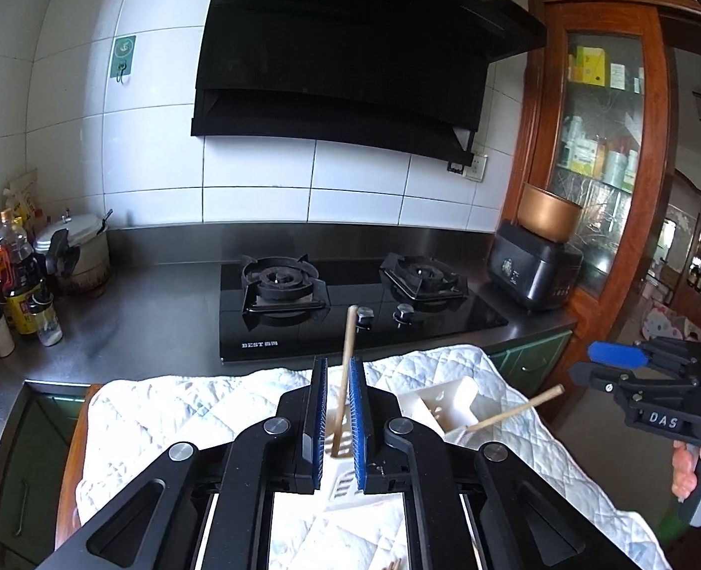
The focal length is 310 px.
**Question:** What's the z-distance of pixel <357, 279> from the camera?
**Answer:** Approximately 89.7 centimetres.

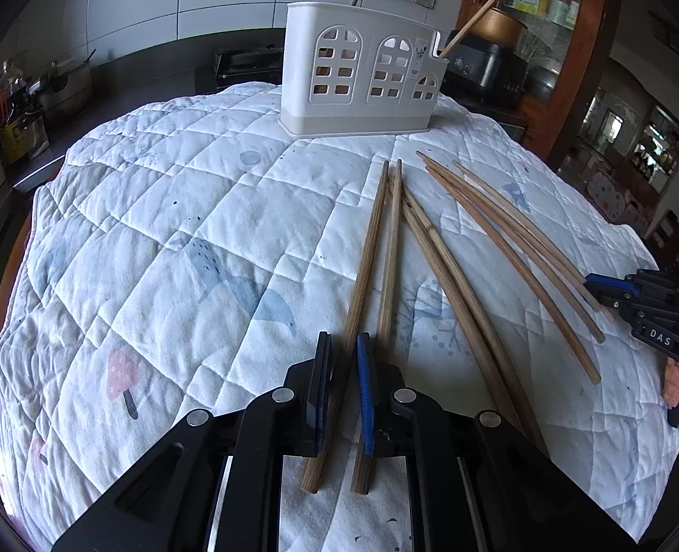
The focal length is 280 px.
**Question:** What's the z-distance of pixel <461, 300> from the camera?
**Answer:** Approximately 14.7 centimetres.

